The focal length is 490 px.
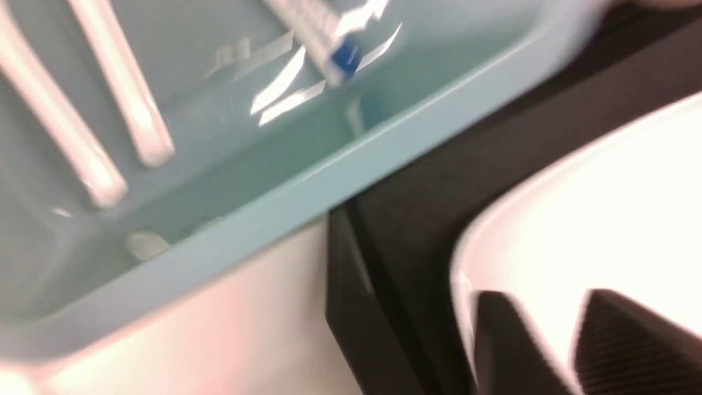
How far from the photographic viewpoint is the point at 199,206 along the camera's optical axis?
22.9cm

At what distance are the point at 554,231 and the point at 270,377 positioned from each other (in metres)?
0.16

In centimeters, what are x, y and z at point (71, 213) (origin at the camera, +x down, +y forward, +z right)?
(0.5, 22.5, -12.7)

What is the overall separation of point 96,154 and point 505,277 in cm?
20.2

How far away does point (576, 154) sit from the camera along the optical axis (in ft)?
0.83

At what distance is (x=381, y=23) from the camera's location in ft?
0.75

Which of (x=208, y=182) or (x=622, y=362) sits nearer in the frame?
(x=622, y=362)

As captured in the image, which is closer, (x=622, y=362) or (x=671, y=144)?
(x=622, y=362)

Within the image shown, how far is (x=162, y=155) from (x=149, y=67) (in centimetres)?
3.8

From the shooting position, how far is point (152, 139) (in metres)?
0.22

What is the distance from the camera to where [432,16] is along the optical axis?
23.4cm

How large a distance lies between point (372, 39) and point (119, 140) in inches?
4.85

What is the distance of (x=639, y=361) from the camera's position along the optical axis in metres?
0.09

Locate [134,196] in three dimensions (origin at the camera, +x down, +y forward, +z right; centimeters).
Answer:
(-0.3, 22.6, -9.9)

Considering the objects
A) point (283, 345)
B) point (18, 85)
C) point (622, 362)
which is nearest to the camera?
point (622, 362)

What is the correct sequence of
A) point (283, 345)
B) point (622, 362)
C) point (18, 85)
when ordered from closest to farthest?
1. point (622, 362)
2. point (18, 85)
3. point (283, 345)

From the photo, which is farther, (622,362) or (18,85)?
(18,85)

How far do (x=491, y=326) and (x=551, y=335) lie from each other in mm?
182

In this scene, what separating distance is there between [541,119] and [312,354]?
0.17m

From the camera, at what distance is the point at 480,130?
0.804 ft

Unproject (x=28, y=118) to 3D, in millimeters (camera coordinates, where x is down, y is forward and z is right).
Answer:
(-36, 213, -139)

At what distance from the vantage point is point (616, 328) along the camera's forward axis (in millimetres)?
102

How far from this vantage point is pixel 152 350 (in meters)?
0.24
